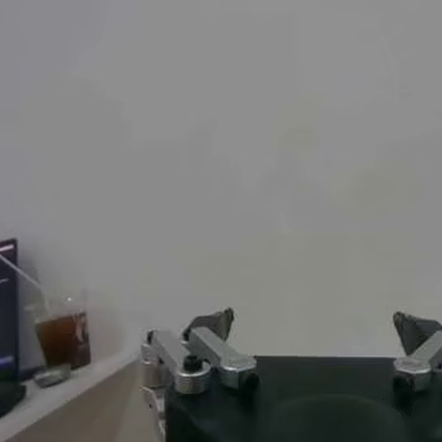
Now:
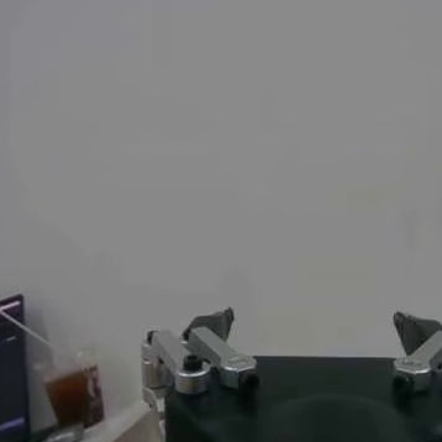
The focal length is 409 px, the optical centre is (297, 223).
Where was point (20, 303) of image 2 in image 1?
[14, 246]
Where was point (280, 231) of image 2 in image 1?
[274, 196]
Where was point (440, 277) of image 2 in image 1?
[424, 253]
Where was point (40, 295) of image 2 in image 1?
[34, 239]
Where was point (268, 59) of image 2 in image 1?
[276, 23]
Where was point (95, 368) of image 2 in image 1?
[84, 314]
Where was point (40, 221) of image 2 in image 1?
[37, 168]
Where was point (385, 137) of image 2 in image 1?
[385, 112]
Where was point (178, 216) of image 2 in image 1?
[175, 174]
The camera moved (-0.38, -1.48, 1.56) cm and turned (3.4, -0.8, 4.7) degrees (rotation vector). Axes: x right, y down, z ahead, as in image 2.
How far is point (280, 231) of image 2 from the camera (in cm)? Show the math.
Match in image 1: (274, 196)
Lens distortion: small
With the camera's turn undone = (274, 196) rotated by (-3.4, 0.8, -4.7) degrees = (279, 222)
Disparity in y = 222 - 231 = -9 px, too small to triangulate
Depth ≈ 68.0 cm
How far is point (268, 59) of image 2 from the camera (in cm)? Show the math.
Match in image 1: (276, 23)
Lens distortion: small
With the camera's turn undone = (276, 23) rotated by (-3.4, 0.8, -4.7) degrees = (267, 54)
Disparity in y = 54 - 59 = -5 px, too small to triangulate
Depth ≈ 66.6 cm
